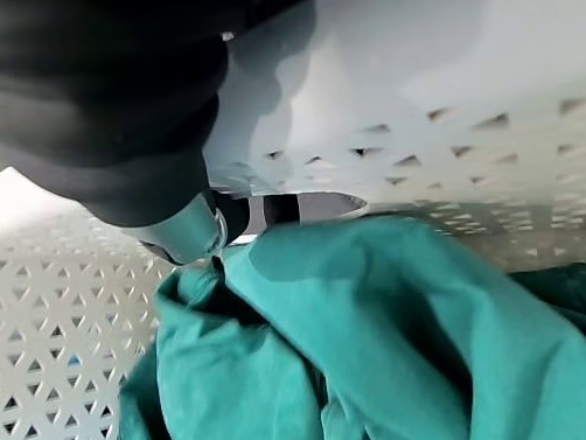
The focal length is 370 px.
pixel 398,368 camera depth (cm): 12
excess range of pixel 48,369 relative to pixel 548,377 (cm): 8
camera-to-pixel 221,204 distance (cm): 10
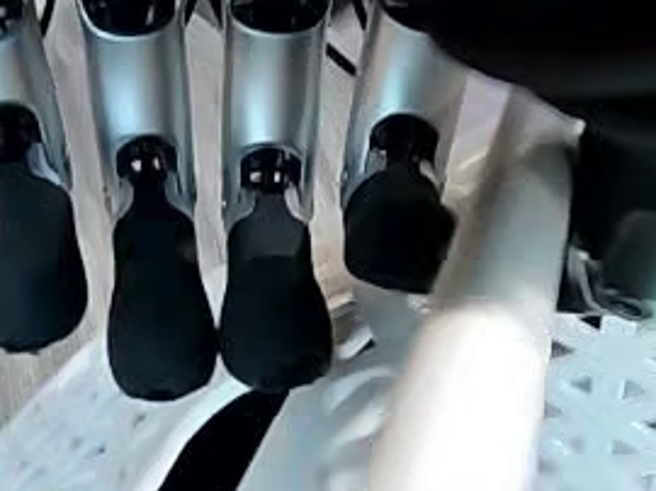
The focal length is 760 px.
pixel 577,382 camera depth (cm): 15
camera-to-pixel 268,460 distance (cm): 11
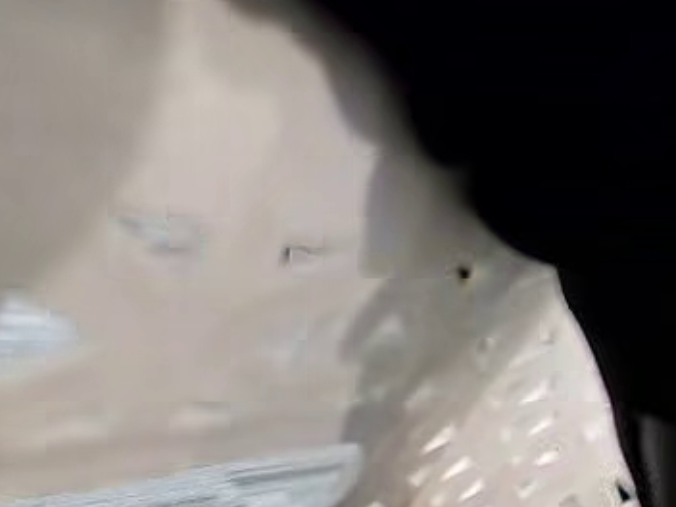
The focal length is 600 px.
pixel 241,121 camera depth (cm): 7
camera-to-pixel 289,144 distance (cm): 8
